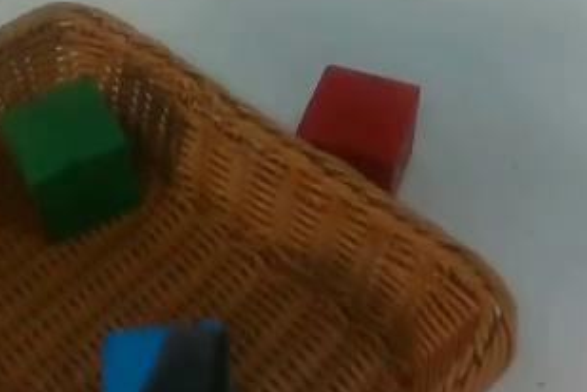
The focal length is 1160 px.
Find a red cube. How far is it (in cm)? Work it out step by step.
Pixel: (359, 122)
Edge pixels: (310, 101), (412, 142)
Size in the image = √((412 - 310)² + (142 - 101)²) = 110 px
Physical size ≈ 5.2 cm
Depth = focal length · physical size / size in the image = 1160 · 5.2 / 110 = 54.8 cm
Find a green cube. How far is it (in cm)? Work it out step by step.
Pixel: (67, 158)
Edge pixels: (45, 93), (106, 222)
Size in the image = √((106 - 45)² + (222 - 93)²) = 143 px
Physical size ≈ 6.9 cm
Depth = focal length · physical size / size in the image = 1160 · 6.9 / 143 = 56.0 cm
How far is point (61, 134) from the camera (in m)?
0.538
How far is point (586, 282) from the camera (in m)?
0.543
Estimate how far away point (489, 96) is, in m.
0.624
